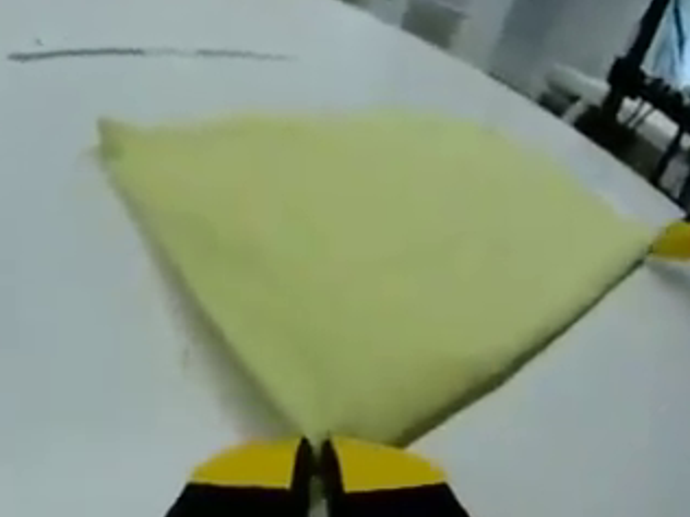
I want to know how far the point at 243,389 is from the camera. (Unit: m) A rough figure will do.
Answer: 0.14 m
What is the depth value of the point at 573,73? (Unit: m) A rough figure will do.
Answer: 1.92 m
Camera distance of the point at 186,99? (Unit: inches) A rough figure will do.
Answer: 12 in
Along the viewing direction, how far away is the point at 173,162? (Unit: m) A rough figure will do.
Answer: 0.23 m
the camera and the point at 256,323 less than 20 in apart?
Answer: yep
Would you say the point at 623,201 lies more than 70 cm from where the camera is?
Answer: nope
